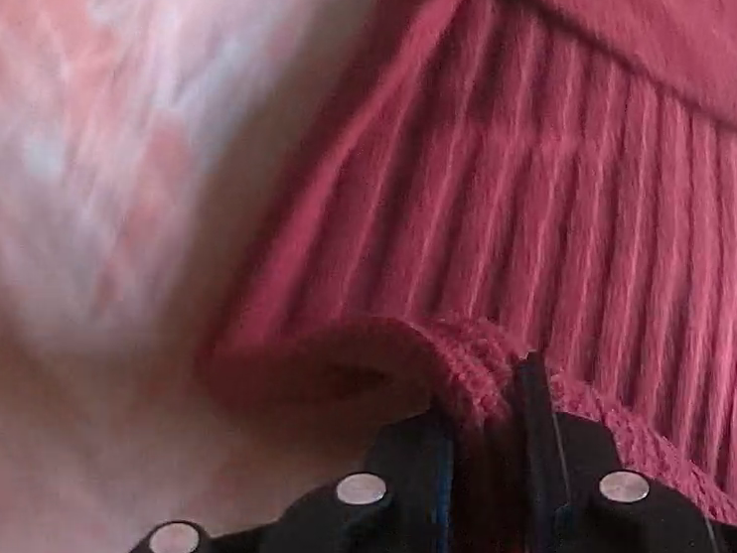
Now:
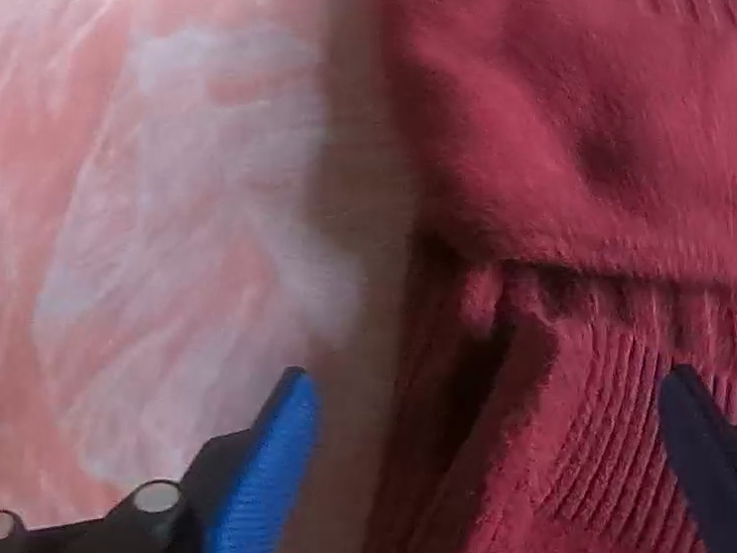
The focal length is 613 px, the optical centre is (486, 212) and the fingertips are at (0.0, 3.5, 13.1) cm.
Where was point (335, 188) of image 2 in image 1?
out of view
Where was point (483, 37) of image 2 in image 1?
out of view
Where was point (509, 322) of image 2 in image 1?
[466, 4]
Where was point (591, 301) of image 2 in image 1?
[529, 22]
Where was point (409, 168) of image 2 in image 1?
out of view
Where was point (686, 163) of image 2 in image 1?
out of view
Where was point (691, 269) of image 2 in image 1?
[609, 33]
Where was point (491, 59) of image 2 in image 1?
out of view
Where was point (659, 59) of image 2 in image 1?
out of view
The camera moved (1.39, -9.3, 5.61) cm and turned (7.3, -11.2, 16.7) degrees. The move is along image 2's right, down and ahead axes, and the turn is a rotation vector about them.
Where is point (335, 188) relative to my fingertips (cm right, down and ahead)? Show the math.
Match in image 1: out of view, so can't triangulate
Depth by eye ~ 23.1 cm
Right of the camera = (x - centre x) * depth / focal length = (335 - 486) * 23.1 / 613 = -5.7 cm
Down from the camera = (y - centre y) * depth / focal length = (188 - 212) * 23.1 / 613 = -0.9 cm
From the fingertips = (right, down, depth) - fingertips = (-5.7, -0.9, 23.1) - (0.0, 3.5, 13.1) = (-5.7, -4.4, 10.0) cm
Is that point where the fingertips would close? no
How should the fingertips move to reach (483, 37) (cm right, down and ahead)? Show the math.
Match in image 1: out of view, so can't triangulate
Depth by eye ~ 25.9 cm
Right of the camera ~ -0.1 cm
Down from the camera ~ -7.6 cm
From the fingertips = (right, down, depth) - fingertips = (-0.1, -7.6, 25.9) - (0.0, 3.5, 13.1) = (-0.1, -11.1, 12.8) cm
Is that point where the fingertips would close? no
